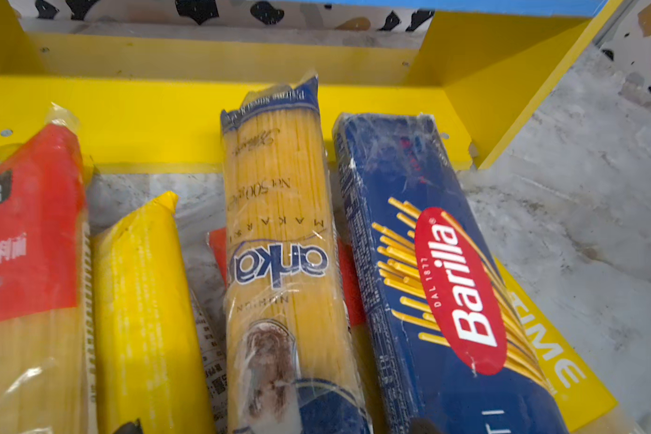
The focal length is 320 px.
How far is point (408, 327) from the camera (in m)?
0.15
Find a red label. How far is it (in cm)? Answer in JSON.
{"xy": [19, 257], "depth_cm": 15.5}
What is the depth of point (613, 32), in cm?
53.4
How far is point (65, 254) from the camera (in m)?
0.16
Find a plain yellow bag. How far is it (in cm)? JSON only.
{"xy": [146, 336], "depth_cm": 15.7}
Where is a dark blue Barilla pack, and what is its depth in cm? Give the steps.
Pixel: (443, 282)
Edges: (377, 362), (512, 305)
Apparent span = sqrt((512 - 377)**2 + (362 - 305)**2) = 147 px
True span ~ 7.3 cm
Depth = focal length * true span / apparent span = 320 * 7.3 / 147 = 15.9 cm
